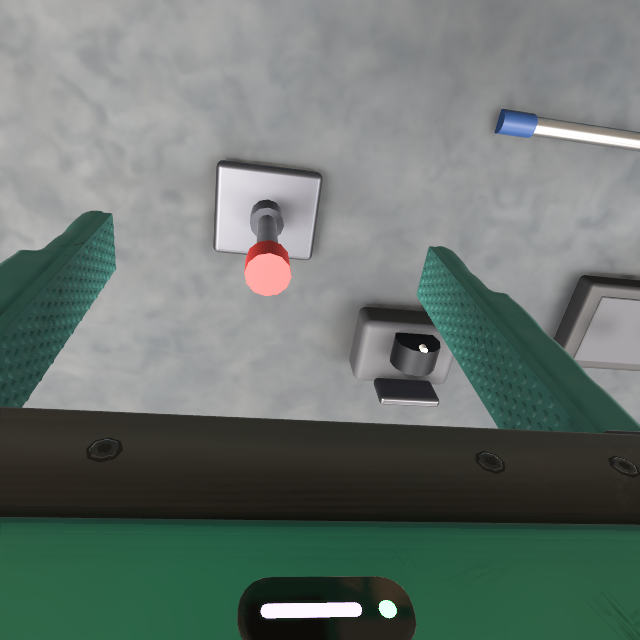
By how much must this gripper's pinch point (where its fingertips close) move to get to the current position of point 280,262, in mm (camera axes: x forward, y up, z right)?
(104, 10, -6)

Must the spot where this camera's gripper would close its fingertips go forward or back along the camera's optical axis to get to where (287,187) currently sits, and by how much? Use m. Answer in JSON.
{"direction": "forward", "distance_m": 0.209}

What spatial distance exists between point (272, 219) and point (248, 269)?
9.7 cm

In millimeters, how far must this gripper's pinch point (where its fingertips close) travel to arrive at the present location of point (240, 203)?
229

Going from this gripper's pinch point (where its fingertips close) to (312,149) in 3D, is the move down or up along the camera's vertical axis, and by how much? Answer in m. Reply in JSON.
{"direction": "up", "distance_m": 0.119}

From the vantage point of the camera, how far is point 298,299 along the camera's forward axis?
48.4 cm

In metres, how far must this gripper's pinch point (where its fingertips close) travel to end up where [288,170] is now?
0.228

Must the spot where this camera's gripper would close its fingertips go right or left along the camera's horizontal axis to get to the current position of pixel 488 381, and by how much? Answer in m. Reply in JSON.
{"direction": "right", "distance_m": 0.071}

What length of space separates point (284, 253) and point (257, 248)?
0.018 metres

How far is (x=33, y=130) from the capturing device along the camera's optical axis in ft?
1.273

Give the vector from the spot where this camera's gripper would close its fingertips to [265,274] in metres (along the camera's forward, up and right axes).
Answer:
(0.107, 0.003, -0.016)

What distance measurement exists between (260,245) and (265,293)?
3.2 centimetres

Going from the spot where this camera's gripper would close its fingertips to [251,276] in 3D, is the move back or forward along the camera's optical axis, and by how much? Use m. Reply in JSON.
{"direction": "forward", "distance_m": 0.106}

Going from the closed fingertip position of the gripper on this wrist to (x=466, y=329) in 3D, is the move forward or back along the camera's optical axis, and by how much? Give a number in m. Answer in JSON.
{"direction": "back", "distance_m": 0.039}

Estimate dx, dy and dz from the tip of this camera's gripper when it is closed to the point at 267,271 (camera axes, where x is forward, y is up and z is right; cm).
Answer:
(10.6, 0.4, -1.5)

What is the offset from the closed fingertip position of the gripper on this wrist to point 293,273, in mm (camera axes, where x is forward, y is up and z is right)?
(265, 18, -7)

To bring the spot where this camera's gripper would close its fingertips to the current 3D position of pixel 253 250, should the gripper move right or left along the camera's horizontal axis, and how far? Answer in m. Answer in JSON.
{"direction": "left", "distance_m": 0.025}

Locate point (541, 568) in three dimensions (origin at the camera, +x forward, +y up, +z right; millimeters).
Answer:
(61, -31, 28)

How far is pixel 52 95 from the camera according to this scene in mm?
378

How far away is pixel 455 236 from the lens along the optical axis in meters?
0.469
